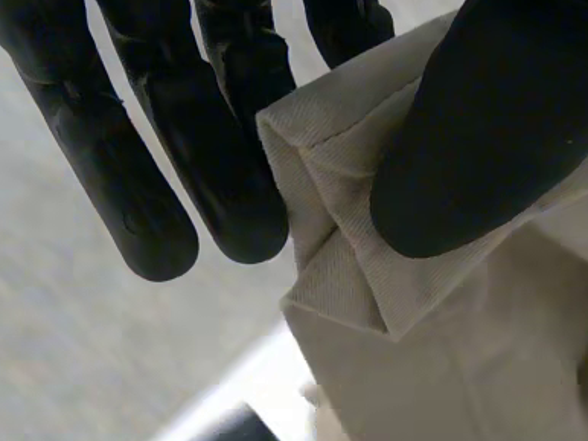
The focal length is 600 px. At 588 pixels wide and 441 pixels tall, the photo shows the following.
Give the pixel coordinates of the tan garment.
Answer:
(469, 402)

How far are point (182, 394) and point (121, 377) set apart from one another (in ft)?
0.22

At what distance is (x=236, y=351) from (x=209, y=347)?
0.03 meters

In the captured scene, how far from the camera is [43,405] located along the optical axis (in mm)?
598

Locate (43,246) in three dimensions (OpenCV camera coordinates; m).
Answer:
(-0.247, 0.026, 0.598)

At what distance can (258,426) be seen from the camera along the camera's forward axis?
1.185 feet

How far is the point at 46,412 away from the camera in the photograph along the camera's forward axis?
0.60m

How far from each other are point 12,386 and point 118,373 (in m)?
0.10

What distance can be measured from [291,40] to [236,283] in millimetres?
267

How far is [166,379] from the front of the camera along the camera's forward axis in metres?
0.63

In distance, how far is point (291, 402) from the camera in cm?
47.3

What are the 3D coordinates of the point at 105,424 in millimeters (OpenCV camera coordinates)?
(-195, 212, 613)

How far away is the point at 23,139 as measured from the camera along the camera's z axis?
59.3cm

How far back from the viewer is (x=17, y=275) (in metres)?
0.59

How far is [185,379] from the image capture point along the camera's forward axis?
2.076ft
